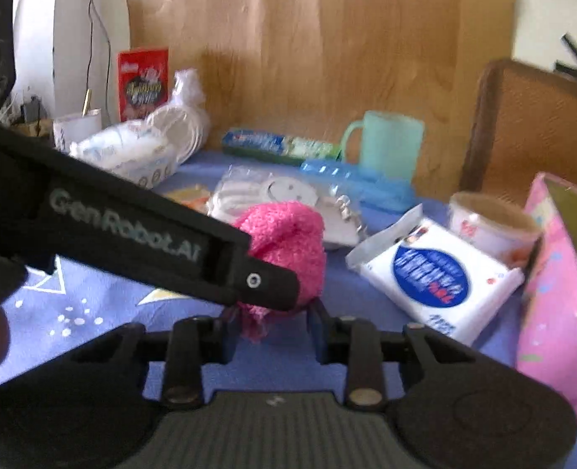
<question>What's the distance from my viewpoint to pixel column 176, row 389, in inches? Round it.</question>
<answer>About 2 in from the camera.</answer>
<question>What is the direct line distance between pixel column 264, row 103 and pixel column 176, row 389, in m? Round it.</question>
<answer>My estimate is 0.54 m.</answer>
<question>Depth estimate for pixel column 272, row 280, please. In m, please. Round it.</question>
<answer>That's 0.10 m.</answer>
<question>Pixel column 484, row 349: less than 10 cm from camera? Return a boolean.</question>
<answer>false</answer>
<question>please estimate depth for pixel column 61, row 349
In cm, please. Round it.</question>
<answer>Its depth is about 14 cm.</answer>
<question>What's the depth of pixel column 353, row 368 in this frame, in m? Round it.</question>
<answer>Maybe 0.07 m.</answer>
